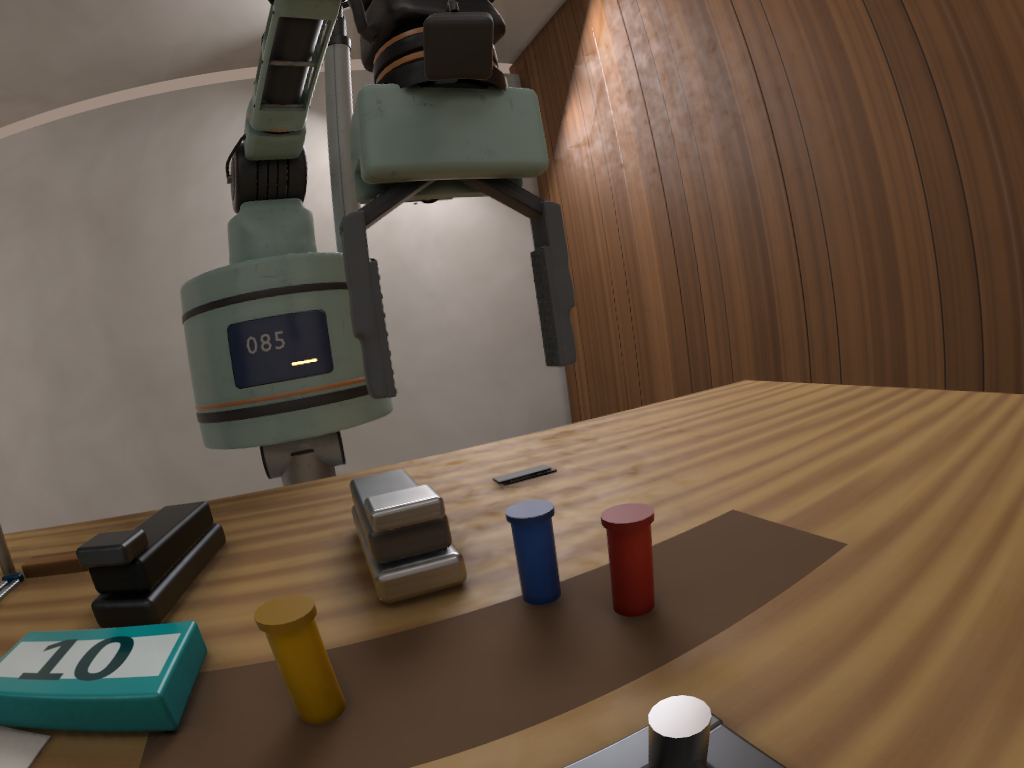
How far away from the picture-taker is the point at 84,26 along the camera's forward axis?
3.452ft

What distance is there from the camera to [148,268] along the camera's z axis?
1693 millimetres

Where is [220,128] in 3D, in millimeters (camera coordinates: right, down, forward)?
(-1304, -1143, 1767)

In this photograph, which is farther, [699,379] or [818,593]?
[699,379]

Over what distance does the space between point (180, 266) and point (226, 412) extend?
1.60m

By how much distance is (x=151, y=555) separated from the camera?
0.26m

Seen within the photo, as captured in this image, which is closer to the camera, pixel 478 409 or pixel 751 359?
pixel 751 359

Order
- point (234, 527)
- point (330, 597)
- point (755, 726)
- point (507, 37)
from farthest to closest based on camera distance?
1. point (507, 37)
2. point (234, 527)
3. point (330, 597)
4. point (755, 726)

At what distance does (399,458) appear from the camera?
216.9 centimetres

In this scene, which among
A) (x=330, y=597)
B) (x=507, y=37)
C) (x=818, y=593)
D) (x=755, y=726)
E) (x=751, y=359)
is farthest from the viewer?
(x=507, y=37)

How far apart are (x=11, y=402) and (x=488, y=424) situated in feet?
7.57

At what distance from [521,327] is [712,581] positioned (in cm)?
216.7

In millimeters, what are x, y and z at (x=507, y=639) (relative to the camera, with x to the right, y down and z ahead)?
(-2, 125, 223)

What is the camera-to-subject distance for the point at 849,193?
959mm

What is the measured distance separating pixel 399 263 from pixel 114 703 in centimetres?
213.3

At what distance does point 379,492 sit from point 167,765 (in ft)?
0.79

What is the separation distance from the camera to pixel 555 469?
50.0 centimetres

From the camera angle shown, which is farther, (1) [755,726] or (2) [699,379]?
(2) [699,379]

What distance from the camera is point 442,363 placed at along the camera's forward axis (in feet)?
7.32

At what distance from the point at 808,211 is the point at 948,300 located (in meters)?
0.44

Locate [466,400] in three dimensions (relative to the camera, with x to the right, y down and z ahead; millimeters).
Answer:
(-208, 76, 2281)

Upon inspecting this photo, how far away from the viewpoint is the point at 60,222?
1.49 metres

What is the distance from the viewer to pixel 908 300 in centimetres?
87.8
